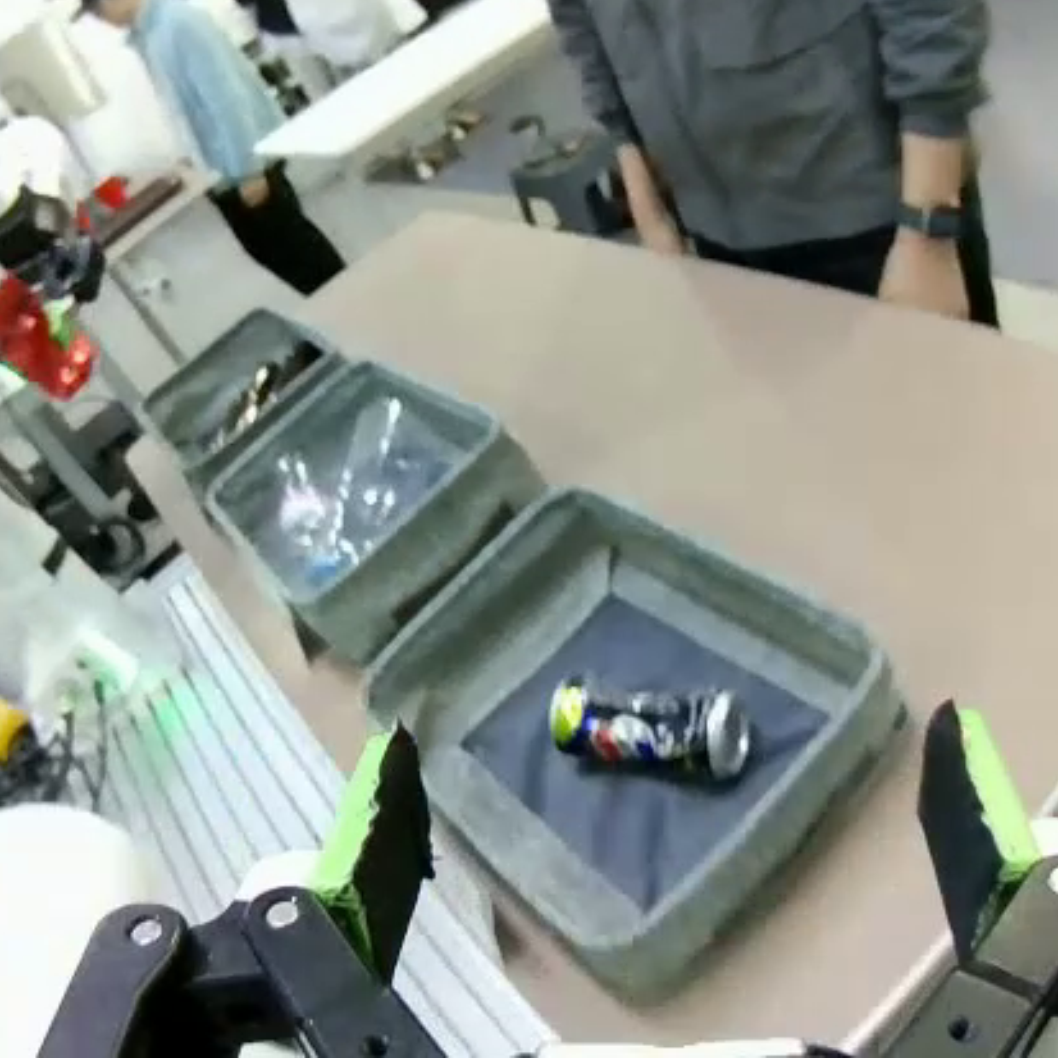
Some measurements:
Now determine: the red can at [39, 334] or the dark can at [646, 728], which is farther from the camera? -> The red can.
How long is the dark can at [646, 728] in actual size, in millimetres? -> Approximately 120 mm.
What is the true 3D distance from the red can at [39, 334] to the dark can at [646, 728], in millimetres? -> Approximately 535 mm.
